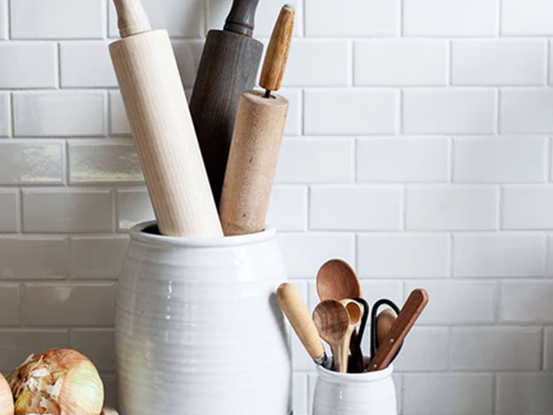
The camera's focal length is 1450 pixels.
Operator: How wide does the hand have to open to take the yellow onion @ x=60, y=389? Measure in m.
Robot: 0.11 metres or so.
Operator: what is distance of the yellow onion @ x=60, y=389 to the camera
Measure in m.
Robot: Roughly 1.67 metres.
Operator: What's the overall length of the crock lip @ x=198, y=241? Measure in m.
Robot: 0.17 metres end to end.
